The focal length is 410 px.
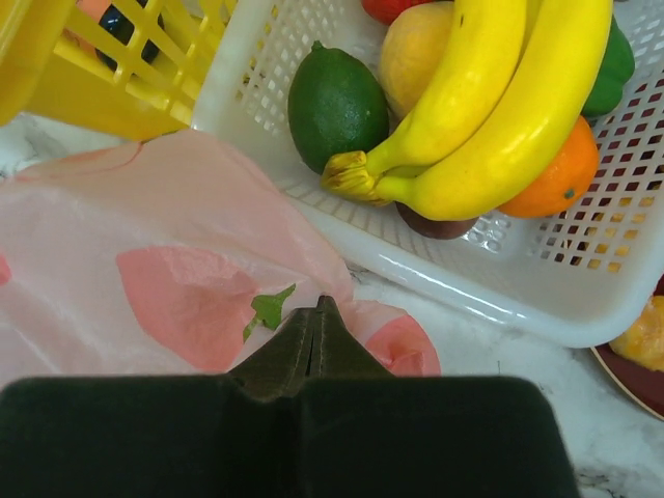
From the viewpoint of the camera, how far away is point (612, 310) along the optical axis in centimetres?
21.9

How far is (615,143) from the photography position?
0.27m

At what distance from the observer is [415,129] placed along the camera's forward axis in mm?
208

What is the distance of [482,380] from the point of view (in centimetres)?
3.4

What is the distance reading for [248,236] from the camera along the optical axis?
6.41 inches

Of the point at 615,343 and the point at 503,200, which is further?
the point at 615,343

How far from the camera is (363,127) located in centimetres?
25.6

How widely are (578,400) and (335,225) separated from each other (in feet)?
0.85

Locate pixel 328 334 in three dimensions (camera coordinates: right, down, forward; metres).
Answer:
(-0.002, 0.021, 0.104)

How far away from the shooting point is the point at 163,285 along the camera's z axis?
0.503ft

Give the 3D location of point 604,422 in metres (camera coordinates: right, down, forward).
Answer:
(0.216, 0.137, 0.322)

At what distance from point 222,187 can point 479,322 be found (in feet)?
0.78

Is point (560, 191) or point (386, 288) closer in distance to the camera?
point (560, 191)

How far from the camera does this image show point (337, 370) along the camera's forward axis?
0.266 ft

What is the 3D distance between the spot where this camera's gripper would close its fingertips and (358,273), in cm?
17.5

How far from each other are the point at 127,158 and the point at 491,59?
173mm

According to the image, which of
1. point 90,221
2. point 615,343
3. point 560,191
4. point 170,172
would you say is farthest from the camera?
point 615,343

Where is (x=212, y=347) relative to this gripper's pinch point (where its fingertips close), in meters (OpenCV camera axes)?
(-0.041, 0.017, 0.008)

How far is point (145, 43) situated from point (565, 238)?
0.886 feet

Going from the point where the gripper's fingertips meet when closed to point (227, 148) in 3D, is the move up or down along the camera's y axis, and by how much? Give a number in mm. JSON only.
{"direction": "up", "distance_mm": 66}

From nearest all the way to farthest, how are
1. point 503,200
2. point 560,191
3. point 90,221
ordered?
point 90,221, point 503,200, point 560,191

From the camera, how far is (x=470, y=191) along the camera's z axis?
0.20 meters

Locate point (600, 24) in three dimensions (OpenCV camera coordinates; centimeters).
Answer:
(12.4, -10.6, 18.9)

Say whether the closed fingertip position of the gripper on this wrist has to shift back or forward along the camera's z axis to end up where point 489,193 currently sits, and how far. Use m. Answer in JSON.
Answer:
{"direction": "forward", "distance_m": 0.051}

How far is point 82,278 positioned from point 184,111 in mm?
111

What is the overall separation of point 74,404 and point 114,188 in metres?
0.15
